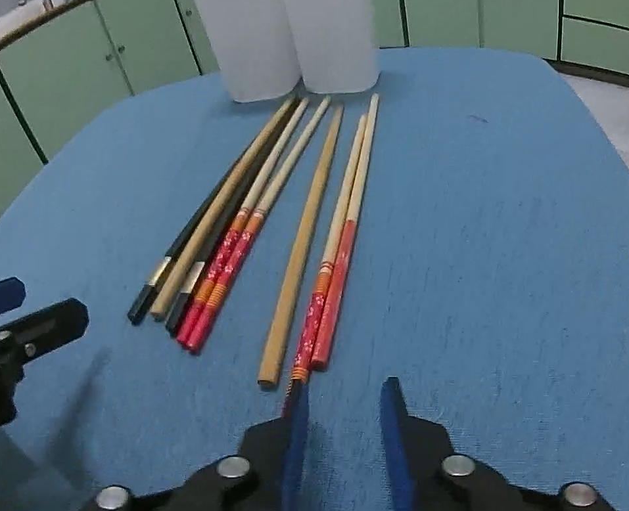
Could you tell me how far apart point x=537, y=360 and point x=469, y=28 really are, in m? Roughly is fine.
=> Just about 1.89 m.
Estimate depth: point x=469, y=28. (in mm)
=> 1546 mm, roughly.
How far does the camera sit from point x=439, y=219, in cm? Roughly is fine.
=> It's 19 cm away.
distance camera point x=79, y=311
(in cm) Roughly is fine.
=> Point x=79, y=311 sits about 16 cm away.
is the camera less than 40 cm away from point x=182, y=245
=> yes
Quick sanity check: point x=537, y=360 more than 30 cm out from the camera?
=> no
